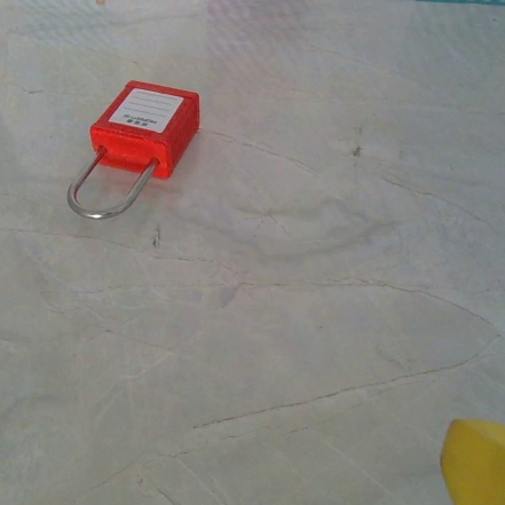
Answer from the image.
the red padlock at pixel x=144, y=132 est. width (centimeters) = 4.2
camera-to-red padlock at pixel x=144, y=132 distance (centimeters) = 20.5
